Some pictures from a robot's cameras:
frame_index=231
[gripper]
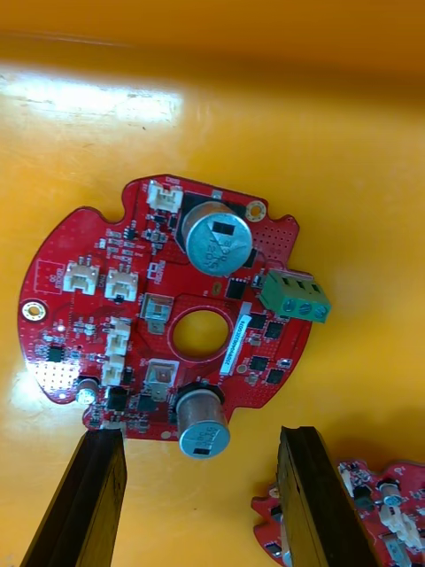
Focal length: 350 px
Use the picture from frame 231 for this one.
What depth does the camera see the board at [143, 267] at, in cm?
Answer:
That's 10.0 cm.
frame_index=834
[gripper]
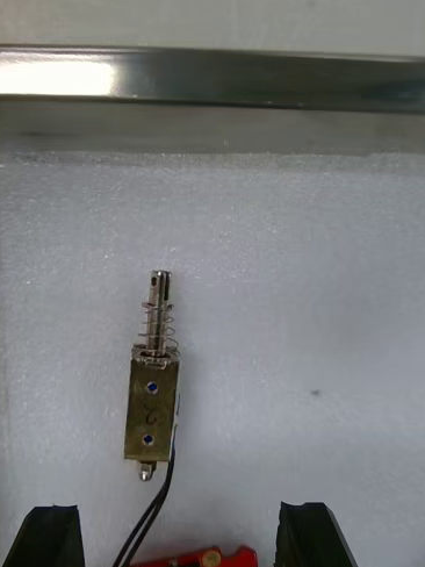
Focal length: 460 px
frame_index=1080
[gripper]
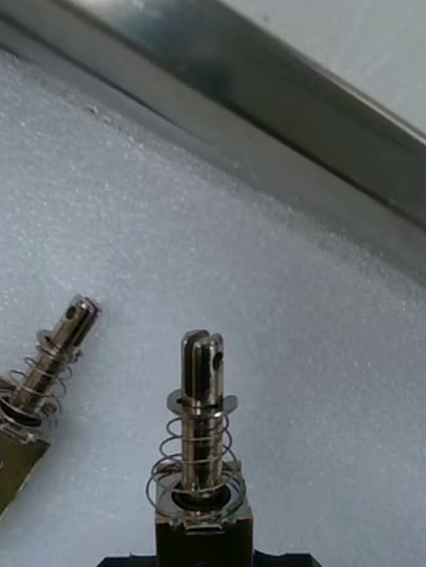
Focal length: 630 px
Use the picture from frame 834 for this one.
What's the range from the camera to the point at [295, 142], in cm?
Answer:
12.7 cm, roughly.
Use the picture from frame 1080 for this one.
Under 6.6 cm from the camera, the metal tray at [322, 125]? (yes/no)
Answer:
no
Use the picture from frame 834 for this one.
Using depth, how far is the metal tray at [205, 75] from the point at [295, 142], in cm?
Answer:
It's about 3.7 cm.
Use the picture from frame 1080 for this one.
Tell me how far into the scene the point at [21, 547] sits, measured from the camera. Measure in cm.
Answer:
Roughly 13.0 cm from the viewpoint.
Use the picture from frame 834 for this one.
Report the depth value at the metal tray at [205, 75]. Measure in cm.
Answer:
Around 10.1 cm.
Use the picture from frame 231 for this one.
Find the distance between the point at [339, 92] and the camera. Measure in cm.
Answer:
Approximately 9.4 cm.
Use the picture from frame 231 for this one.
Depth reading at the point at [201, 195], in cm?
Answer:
Roughly 9.4 cm from the viewpoint.
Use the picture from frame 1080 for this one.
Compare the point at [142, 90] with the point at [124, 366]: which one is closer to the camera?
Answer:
It looks like the point at [142, 90] is nearer.
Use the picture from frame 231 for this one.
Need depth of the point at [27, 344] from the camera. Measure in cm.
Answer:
About 10.5 cm from the camera.
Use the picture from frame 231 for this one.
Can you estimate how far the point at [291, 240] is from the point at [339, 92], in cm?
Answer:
4.2 cm
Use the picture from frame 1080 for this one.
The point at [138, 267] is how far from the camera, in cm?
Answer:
Approximately 12.0 cm.
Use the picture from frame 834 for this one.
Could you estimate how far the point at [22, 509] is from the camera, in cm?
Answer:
About 14.0 cm.
